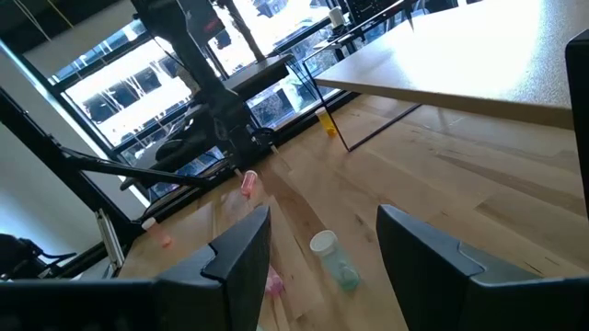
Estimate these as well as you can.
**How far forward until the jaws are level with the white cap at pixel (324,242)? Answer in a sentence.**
Looking down the gripper's axis, the fingertips are behind the white cap at pixel (324,242) by 14.5 centimetres.

